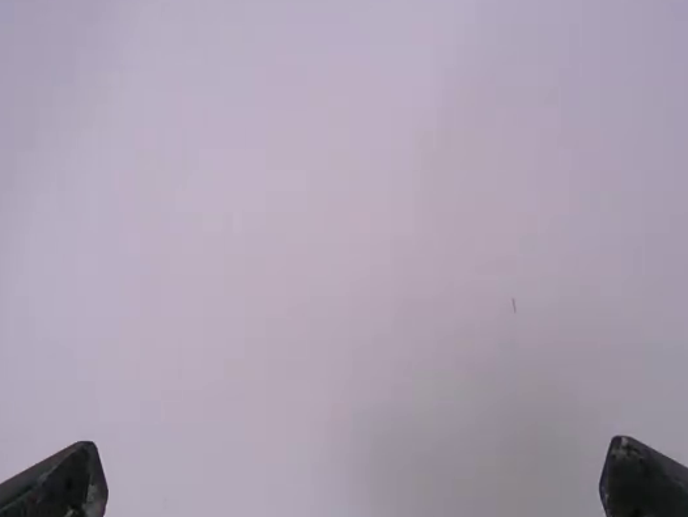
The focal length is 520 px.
From the lens, the spot at (585, 8) is about 0.218 meters away.
The spot at (611, 342) and the spot at (420, 301) are 0.071 meters apart.
For the spot at (372, 149) versus the spot at (611, 342), the deeper object is the spot at (372, 149).
The distance from the camera to the spot at (420, 301) is 0.203 meters.
The spot at (236, 327) sits 0.221 meters from the camera.
The spot at (441, 169) lies at roughly 0.216 meters from the camera.
The distance separating the spot at (372, 149) and the spot at (340, 206) is roughly 0.029 meters.
In camera coordinates, the spot at (340, 206) has a depth of 0.223 meters.
